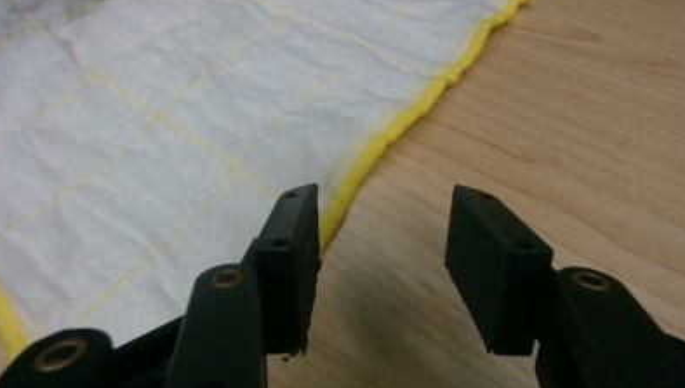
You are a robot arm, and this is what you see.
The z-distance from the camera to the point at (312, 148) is 152mm.
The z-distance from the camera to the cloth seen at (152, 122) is 161mm.
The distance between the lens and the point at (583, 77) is 174mm.
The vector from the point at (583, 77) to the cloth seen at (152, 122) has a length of 195mm.
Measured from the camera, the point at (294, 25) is 193mm away.
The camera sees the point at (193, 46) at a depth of 186mm.
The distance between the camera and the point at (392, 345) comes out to 113mm.
